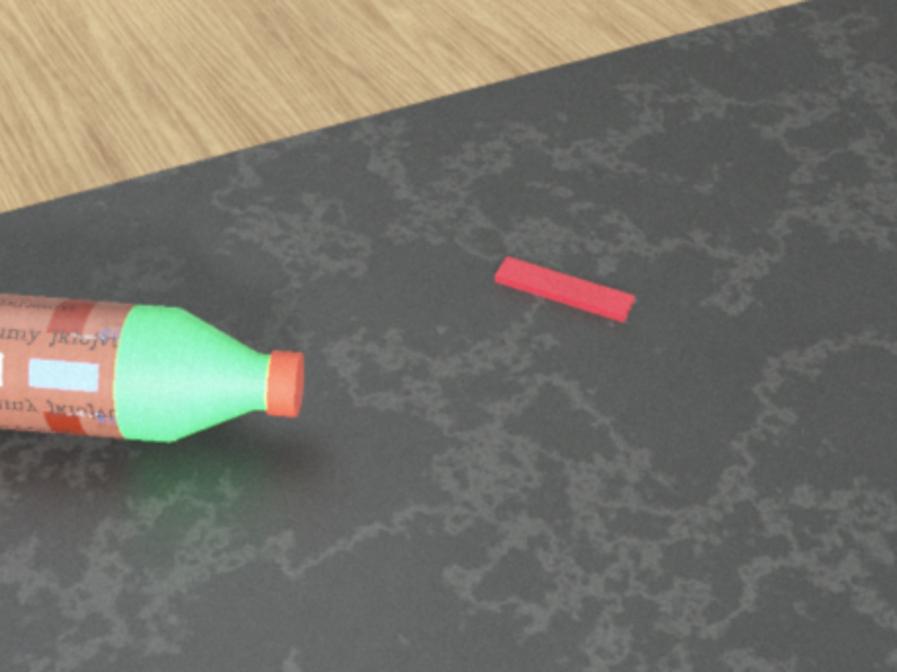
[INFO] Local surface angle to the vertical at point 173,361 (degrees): 50
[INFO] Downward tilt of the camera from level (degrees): 43
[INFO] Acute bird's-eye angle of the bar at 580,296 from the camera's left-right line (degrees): 23
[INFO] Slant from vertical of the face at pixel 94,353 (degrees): 58
